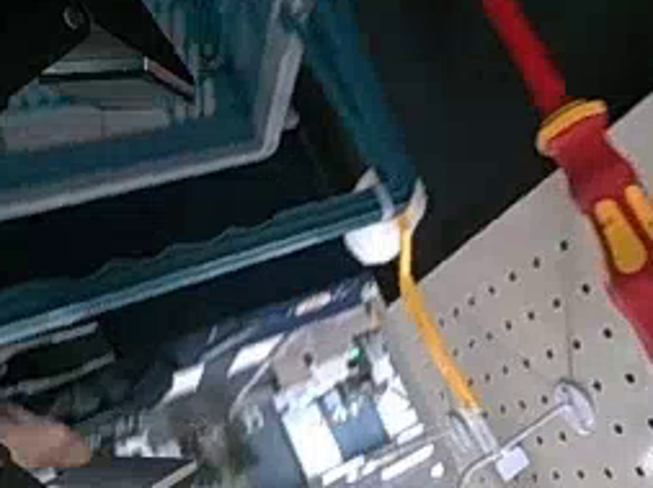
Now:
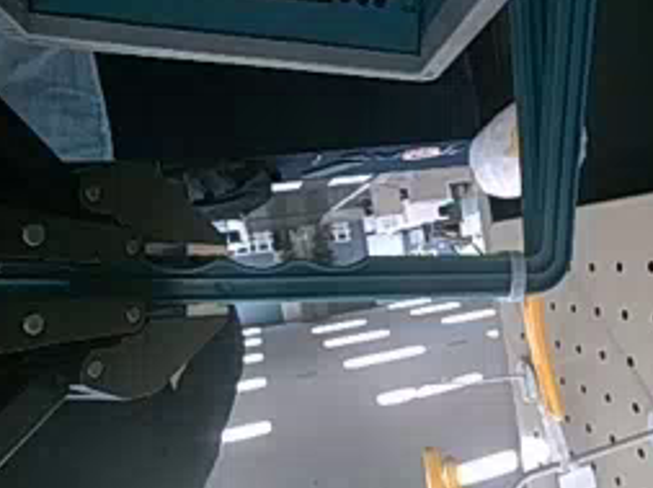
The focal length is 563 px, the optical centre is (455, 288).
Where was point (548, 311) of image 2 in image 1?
[453, 357]
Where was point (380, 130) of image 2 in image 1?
[268, 291]
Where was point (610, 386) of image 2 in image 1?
[520, 393]
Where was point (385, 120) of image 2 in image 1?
[271, 280]
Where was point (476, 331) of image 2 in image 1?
[420, 476]
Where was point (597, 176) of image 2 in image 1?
[454, 232]
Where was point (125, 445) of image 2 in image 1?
out of view
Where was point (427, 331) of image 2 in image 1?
out of view
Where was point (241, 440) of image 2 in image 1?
out of view
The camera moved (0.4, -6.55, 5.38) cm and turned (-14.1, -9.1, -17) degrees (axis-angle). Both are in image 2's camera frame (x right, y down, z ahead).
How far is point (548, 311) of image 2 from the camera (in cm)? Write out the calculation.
In image 1: (453, 357)
Lens distortion: small
With the camera's turn undone = (453, 357) rotated by (14.1, 9.1, 17) degrees = (543, 229)
Parallax in y = 229 − 311 = -82 px
Pixels from centre = 229 − 288 = -59 px
Depth = (focal length × move down − pixels from centre × move ahead) ÷ parallax = (563 × (-6.55) − (-59) × 5.38) ÷ (-82) = (-3687.65 − (-317.42)) ÷ (-82) = -3370.23 ÷ (-82) = 41.1 cm
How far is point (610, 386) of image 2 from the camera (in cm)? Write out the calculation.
In image 1: (520, 393)
Lens distortion: small
With the camera's turn undone = (520, 393) rotated by (14.1, 9.1, 17) degrees = (596, 284)
Parallax in y = 284 − 386 = -102 px
Pixels from centre = 284 − 288 = -4 px
Depth = (focal length × move down − pixels from centre × move ahead) ÷ parallax = (563 × (-6.55) − (-4) × 5.38) ÷ (-102) = (-3687.65 − (-21.52)) ÷ (-102) = -3666.13 ÷ (-102) = 35.9 cm
